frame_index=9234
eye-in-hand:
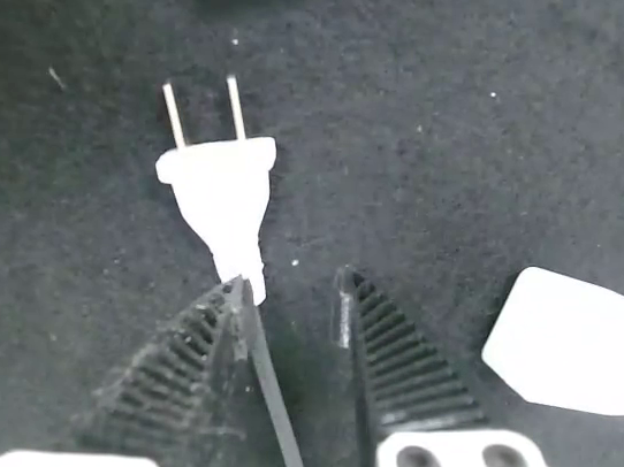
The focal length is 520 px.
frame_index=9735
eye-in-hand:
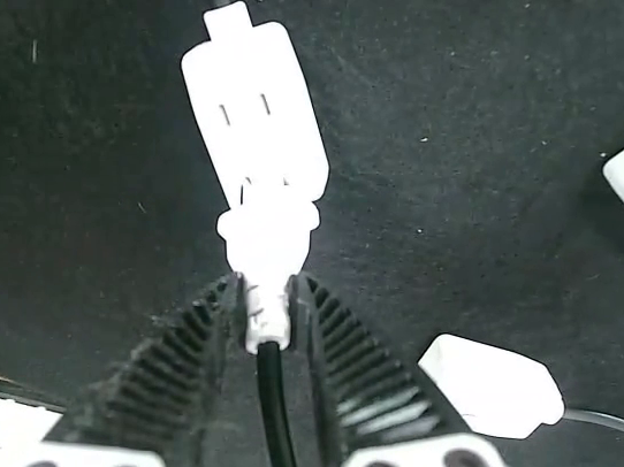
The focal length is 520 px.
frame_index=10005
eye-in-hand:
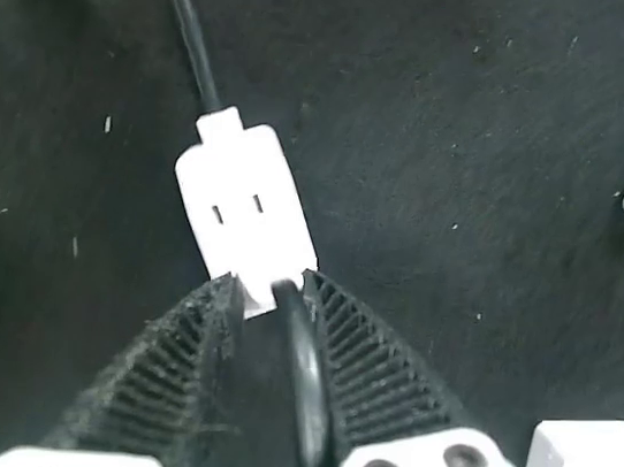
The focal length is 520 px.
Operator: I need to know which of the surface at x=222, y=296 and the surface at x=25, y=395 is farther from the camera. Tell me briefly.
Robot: The surface at x=25, y=395.
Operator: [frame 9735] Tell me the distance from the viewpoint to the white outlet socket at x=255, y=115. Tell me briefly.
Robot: Approximately 13.3 cm.
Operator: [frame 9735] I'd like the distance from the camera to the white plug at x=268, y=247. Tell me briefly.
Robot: 13.4 cm from the camera.
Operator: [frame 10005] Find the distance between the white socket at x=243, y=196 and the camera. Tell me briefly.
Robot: Roughly 13.1 cm from the viewpoint.
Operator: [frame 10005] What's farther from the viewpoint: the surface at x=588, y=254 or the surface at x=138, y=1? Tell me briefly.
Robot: The surface at x=588, y=254 is the farther one.
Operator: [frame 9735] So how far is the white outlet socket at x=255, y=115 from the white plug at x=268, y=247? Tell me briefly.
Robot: Roughly 3.4 cm in a straight line.
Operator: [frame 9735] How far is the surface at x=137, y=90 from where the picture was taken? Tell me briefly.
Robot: It's about 16.0 cm away.
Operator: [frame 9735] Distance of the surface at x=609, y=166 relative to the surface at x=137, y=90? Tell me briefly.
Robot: Roughly 14.4 cm.
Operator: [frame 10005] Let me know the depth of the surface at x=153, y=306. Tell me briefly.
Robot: 15.4 cm or so.
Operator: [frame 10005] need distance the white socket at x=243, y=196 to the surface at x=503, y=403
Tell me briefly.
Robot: It comes to 10.8 cm.
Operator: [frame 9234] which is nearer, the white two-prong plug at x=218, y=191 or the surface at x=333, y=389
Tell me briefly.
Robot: The white two-prong plug at x=218, y=191 sits closer.
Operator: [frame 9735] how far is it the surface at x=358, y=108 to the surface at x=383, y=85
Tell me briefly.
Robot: Roughly 1.0 cm.
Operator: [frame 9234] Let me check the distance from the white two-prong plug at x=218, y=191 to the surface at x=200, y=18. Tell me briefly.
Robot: Just about 3.6 cm.
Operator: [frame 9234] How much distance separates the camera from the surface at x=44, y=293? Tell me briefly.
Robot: The camera is 11.9 cm from the surface at x=44, y=293.
